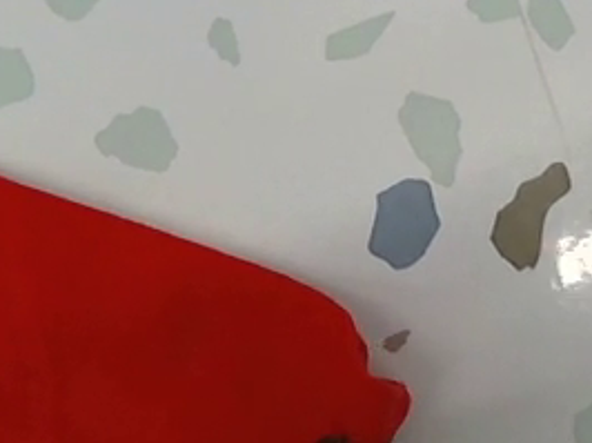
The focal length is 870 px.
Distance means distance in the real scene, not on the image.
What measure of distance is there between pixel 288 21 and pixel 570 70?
51 millimetres

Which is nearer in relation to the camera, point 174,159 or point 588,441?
point 588,441

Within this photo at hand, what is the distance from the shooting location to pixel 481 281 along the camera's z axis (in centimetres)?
14.8

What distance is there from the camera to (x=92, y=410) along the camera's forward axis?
157 mm

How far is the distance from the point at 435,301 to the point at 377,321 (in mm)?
11

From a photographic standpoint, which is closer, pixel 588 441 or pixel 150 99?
pixel 588 441

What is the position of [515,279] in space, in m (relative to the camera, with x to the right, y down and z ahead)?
(0.038, 0.010, 0.147)

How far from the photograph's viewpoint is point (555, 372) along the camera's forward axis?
14.4 centimetres

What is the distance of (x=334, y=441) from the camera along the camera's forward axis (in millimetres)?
140

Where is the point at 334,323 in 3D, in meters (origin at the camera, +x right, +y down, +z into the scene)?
(0.007, 0.018, 0.151)

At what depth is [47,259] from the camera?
0.16 m

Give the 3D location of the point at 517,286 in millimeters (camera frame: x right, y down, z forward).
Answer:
(38, 11, 147)

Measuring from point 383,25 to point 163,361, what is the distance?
0.07m

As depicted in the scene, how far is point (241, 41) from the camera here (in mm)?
161

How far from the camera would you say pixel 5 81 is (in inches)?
6.69

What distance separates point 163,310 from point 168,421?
0.02 metres

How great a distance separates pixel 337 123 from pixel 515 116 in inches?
1.23

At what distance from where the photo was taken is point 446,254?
0.15 meters

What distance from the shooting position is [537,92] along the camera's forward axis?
0.15 meters
